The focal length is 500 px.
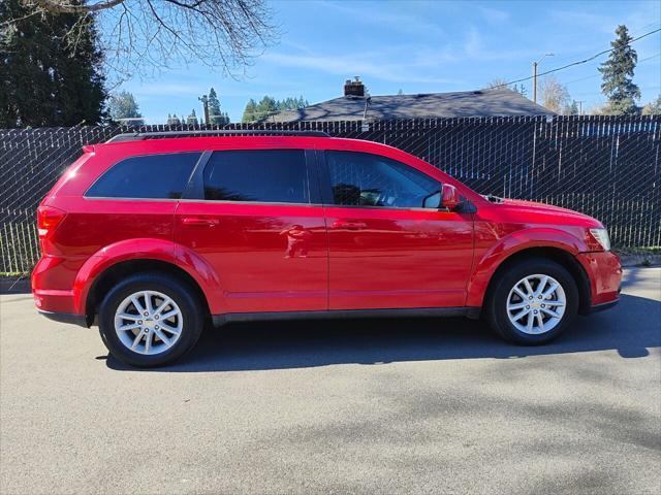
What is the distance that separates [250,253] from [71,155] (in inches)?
202

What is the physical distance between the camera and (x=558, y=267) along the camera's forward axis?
446cm

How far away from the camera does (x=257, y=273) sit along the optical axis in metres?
4.17

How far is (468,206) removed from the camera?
4.30 meters

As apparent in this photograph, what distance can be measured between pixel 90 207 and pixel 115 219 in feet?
0.74

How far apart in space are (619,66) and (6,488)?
275ft

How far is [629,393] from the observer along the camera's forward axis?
141 inches

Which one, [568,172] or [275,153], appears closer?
[275,153]

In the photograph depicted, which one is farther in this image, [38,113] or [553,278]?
[38,113]

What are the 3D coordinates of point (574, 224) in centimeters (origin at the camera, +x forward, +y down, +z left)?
(448, -21, -221)

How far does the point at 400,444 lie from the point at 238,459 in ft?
3.14

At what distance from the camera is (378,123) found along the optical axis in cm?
819

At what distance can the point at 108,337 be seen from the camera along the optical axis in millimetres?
4117

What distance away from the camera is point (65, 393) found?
3789mm

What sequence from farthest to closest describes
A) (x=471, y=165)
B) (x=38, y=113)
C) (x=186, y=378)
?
(x=38, y=113) > (x=471, y=165) > (x=186, y=378)

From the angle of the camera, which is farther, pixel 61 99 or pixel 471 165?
pixel 61 99

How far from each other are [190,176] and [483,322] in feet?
10.9

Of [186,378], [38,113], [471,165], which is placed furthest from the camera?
[38,113]

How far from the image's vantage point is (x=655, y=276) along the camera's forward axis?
7.24 m

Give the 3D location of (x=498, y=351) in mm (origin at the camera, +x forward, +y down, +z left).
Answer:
(4441, 930, -1504)

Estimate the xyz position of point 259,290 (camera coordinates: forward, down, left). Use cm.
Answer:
(421, 36, 60)

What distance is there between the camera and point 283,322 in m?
5.32

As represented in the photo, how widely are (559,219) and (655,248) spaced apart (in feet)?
18.3
